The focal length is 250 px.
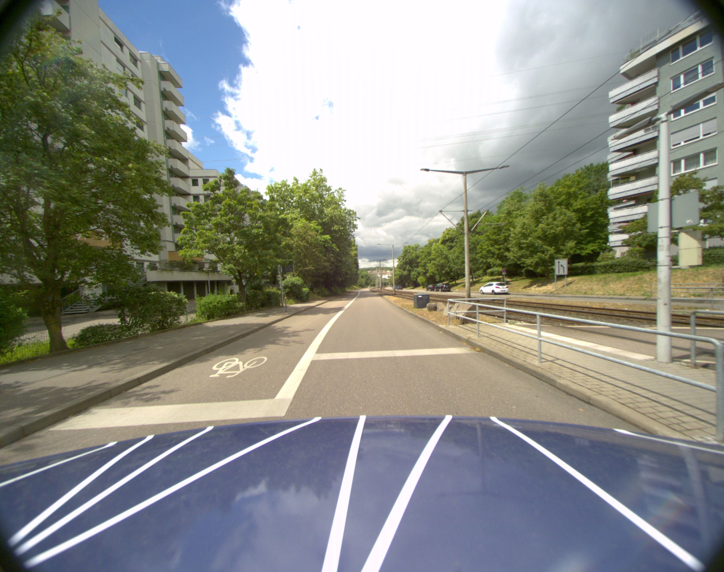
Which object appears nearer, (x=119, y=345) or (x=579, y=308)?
(x=119, y=345)

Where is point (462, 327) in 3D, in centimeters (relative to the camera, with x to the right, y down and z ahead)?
(340, 133, 872)

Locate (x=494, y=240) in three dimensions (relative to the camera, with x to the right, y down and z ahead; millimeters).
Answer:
(19913, -7319, 38660)

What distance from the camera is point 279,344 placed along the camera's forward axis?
764 cm

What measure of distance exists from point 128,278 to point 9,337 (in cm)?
291

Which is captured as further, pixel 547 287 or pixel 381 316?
pixel 547 287

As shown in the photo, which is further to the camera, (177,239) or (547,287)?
(547,287)

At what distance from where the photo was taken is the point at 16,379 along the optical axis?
15.8 ft

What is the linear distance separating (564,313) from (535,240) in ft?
62.6

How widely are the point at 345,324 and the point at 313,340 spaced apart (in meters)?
3.40

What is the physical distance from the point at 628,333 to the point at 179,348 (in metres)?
12.3

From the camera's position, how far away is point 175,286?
2877 cm

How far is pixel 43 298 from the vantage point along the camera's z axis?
6.31m

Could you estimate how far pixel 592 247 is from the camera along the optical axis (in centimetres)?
3217

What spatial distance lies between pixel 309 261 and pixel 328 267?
2549mm

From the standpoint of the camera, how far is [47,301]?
6.36 m

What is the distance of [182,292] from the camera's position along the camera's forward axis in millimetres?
29891

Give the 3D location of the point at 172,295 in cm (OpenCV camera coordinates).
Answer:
(-780, 29, 1039)

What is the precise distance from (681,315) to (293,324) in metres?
15.4

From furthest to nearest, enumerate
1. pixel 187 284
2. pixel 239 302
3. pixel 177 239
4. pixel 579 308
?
pixel 187 284
pixel 239 302
pixel 177 239
pixel 579 308

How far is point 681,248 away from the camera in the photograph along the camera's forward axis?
403cm

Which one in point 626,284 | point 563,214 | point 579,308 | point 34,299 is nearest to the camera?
point 34,299

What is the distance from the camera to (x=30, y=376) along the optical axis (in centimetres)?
500
